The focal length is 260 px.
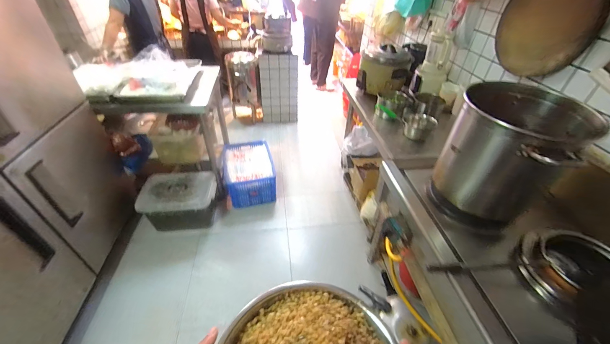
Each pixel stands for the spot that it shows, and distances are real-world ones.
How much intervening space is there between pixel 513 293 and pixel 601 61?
816mm

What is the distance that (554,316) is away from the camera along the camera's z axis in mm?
727

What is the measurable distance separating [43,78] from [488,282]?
2.00 meters

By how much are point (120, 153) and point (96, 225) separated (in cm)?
45.9

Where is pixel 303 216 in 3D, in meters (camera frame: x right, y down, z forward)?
(-0.014, 0.323, 1.903)

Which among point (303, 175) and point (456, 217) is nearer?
point (456, 217)

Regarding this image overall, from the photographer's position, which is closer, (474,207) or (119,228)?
(474,207)

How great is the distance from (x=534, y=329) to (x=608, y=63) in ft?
2.87

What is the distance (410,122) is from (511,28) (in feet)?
1.75

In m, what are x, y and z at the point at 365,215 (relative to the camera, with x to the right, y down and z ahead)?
(0.390, 0.280, 1.666)

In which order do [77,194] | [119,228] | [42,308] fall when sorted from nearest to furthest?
[42,308]
[77,194]
[119,228]

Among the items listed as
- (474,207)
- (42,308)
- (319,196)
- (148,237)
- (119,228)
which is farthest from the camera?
(319,196)

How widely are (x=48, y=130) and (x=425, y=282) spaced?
1.68 m

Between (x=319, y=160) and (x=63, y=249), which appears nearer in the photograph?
(x=63, y=249)

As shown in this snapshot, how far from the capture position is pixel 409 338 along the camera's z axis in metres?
1.08

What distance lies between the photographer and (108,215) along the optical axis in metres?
1.46

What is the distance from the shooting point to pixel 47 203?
1116 millimetres

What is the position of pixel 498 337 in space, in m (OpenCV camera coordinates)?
(0.497, 0.424, 0.667)

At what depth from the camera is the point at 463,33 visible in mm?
1406

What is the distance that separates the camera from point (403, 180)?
1.12 meters

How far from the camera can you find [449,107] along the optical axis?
1478mm

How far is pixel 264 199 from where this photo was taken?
1925 millimetres

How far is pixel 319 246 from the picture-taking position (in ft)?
5.72
